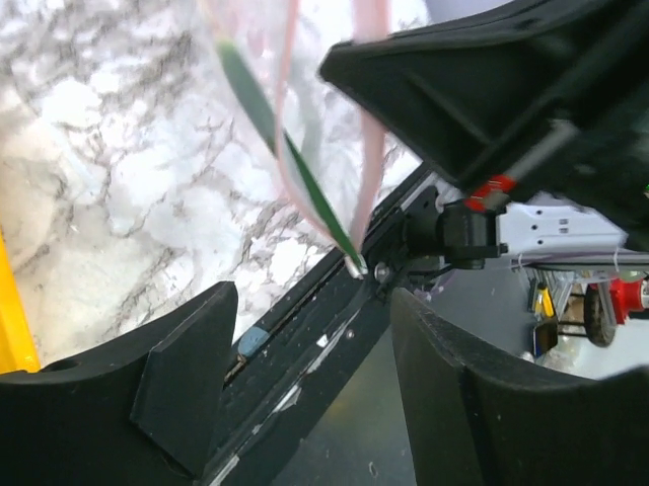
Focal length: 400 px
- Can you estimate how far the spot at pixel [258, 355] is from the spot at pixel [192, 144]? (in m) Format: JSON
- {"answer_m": 0.228}
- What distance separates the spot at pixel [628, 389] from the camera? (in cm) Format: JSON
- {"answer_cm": 3.6}
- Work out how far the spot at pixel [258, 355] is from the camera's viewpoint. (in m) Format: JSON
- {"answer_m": 0.428}
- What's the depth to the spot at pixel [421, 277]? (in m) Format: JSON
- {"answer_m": 0.605}
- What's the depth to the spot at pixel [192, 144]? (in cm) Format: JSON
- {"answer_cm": 38.0}
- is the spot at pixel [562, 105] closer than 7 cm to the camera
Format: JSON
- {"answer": false}
